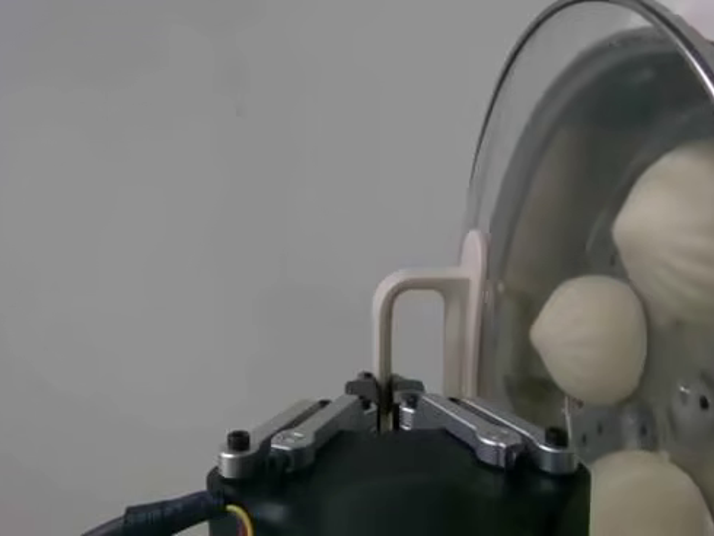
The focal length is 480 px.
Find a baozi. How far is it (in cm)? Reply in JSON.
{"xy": [587, 329], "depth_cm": 27.2}
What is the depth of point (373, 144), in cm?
52.2
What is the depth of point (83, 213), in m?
0.530
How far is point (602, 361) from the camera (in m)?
0.268
